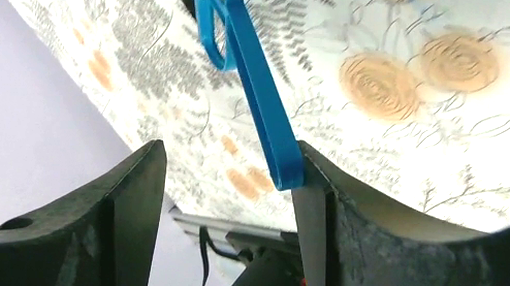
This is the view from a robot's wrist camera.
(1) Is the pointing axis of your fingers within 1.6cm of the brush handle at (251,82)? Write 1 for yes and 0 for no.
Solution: 0
